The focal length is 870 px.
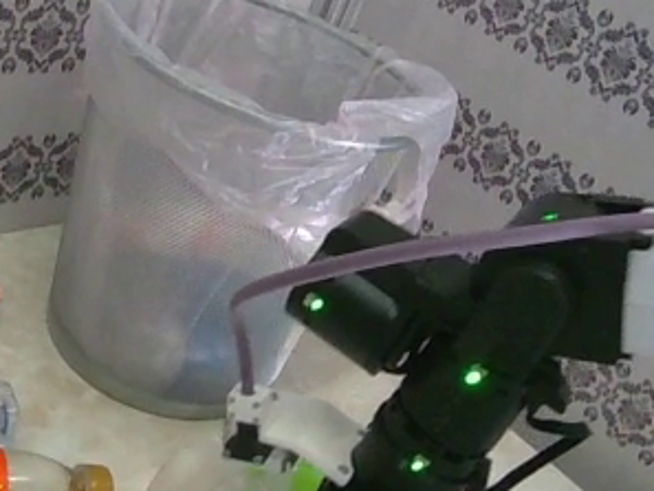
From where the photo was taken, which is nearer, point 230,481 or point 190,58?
point 230,481

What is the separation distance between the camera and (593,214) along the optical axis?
15.46 inches

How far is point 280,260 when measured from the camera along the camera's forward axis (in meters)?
0.593

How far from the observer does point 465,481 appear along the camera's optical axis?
1.436ft

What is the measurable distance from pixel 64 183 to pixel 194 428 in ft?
0.937

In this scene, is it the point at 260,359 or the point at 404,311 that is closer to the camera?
the point at 404,311

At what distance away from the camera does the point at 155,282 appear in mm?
622

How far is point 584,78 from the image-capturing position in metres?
0.803

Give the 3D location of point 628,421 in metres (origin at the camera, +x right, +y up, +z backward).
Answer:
(0.277, -0.163, -0.833)

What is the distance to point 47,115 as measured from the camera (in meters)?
0.757

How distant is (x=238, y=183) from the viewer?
21.37 inches

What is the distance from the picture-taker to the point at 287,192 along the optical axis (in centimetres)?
54.9

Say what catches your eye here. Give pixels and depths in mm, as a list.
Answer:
- bin [221, 236]: 581 mm

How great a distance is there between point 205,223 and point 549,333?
0.267m

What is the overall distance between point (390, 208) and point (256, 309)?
12.5cm

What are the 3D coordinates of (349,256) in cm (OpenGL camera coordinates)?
(1.0, -0.5, -42.6)

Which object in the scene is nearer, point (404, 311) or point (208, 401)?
point (404, 311)

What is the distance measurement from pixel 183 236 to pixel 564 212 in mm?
280
